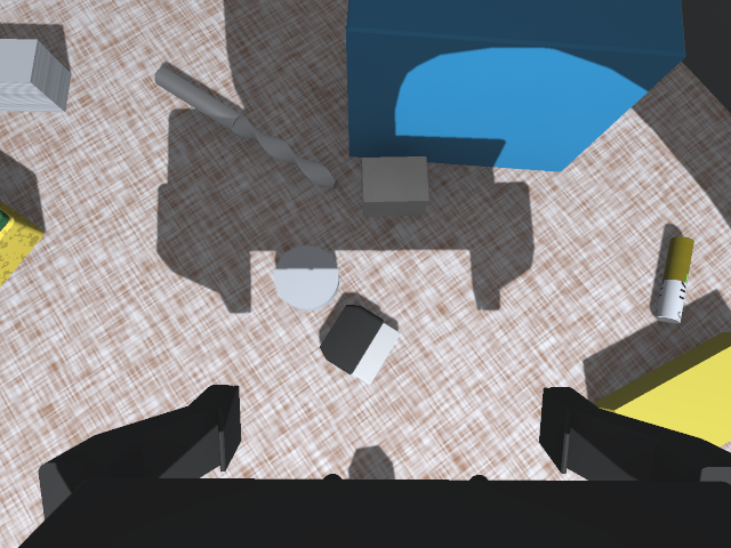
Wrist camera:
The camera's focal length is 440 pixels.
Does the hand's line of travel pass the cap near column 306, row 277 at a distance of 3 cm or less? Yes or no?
No
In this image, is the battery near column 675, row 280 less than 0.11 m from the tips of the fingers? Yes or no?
No
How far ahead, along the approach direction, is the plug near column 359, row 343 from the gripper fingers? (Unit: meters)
Approximately 0.054 m
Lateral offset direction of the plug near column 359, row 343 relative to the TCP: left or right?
Left
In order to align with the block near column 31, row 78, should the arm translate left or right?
Left
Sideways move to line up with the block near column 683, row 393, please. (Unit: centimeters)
13.4 cm right
